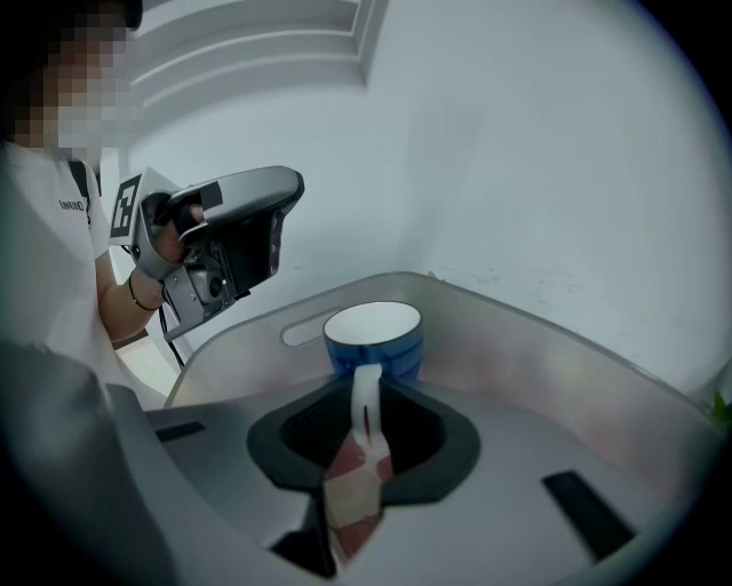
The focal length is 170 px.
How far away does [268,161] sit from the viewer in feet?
1.385

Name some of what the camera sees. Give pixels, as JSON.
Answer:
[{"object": "cup", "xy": [373, 335]}]

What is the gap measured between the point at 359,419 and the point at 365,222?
60.7 centimetres

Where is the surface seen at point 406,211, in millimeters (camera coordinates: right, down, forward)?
(128, -266, 538)

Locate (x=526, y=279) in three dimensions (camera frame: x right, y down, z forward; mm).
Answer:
(310, -22, 268)

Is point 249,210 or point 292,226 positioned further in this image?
point 292,226

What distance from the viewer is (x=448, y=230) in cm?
41.3

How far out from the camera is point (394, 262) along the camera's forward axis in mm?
697

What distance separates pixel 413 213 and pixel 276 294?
53.8 centimetres

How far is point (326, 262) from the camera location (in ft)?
1.960

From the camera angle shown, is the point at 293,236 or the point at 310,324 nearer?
the point at 310,324

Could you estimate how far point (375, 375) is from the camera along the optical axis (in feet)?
0.320

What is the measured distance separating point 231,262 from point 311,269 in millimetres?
454

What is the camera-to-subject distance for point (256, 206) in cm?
10.6

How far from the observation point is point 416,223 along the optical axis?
0.515 m

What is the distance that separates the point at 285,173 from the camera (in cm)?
10.9

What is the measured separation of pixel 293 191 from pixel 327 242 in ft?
1.564

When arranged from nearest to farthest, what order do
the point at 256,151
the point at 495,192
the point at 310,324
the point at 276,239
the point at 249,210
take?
the point at 249,210
the point at 276,239
the point at 310,324
the point at 495,192
the point at 256,151
